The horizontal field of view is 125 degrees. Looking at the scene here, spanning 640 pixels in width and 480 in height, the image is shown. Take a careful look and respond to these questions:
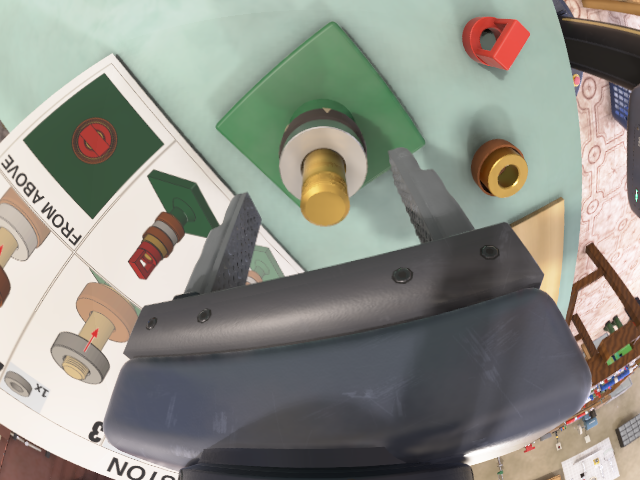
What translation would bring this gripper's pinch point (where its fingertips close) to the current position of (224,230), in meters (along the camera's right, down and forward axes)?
(-0.043, 0.024, -0.026)

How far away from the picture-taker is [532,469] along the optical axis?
225.3 centimetres

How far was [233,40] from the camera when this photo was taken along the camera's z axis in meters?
0.190

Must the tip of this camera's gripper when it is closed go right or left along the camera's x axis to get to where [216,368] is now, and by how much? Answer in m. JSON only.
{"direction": "left", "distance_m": 0.023}

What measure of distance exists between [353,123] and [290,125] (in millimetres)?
40

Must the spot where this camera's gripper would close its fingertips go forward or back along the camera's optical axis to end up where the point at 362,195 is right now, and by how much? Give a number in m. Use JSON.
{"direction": "forward", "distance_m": 0.132}

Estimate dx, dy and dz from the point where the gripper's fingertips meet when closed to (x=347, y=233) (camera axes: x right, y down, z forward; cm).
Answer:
(2.9, 2.2, 16.2)

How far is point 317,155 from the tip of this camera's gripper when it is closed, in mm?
19

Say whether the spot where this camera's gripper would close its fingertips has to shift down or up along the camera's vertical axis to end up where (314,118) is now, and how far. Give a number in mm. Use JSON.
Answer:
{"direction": "up", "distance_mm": 45}

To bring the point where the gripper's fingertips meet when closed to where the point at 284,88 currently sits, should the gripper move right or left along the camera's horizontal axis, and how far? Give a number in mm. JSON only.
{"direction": "left", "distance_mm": 28}

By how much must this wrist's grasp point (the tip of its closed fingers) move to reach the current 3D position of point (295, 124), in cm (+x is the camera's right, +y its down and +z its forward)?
(-1.5, -4.2, 1.7)

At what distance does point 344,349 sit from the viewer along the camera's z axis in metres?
0.052

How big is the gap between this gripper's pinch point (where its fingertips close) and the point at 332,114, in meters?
0.051

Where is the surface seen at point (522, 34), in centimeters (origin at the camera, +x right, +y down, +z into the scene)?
(14.8, -15.0, 14.0)

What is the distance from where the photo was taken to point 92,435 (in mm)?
152

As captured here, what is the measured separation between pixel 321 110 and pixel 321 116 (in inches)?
0.45

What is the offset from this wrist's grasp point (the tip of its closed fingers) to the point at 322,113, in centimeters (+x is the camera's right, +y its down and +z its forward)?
(0.1, -4.9, 1.5)

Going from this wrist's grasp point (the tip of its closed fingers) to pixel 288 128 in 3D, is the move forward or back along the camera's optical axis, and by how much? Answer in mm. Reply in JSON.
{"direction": "forward", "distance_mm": 21}

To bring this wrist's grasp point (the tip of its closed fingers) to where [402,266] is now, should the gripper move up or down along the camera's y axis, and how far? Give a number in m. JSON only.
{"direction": "down", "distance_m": 0.034}
